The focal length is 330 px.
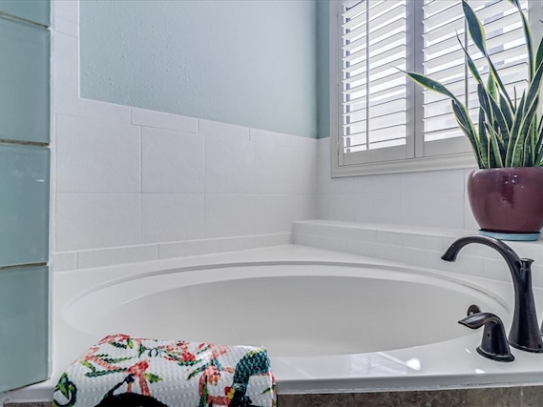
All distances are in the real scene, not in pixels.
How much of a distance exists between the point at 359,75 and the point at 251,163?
2.47 ft

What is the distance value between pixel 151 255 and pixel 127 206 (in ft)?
0.73

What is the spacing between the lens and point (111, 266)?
1.28m

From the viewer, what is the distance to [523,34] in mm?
1157

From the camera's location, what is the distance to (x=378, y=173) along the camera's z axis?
1.67 meters

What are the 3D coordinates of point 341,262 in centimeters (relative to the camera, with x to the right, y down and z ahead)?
(29, 24, 135)

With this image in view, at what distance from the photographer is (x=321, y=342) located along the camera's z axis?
127 cm

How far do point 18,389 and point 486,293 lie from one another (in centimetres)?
108

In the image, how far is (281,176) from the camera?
1.82 meters

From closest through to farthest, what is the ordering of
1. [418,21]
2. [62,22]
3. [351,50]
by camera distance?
1. [62,22]
2. [418,21]
3. [351,50]

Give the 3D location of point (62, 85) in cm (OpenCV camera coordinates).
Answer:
(-72, -41, 119)

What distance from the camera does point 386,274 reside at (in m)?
1.23

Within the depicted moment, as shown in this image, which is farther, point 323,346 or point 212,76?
point 212,76

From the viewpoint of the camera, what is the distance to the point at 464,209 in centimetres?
133

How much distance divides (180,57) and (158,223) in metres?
0.72

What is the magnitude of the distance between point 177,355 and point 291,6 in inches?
76.0

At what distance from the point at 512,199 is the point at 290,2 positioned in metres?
1.57

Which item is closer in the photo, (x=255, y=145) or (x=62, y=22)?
(x=62, y=22)

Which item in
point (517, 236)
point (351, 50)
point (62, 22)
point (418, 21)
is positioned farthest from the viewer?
point (351, 50)

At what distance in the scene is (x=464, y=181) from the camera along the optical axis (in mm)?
1333

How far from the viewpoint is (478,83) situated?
1.02m

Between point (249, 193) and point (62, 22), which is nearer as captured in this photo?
point (62, 22)

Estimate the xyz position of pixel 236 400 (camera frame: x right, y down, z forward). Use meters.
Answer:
(-0.05, 0.27, 0.45)
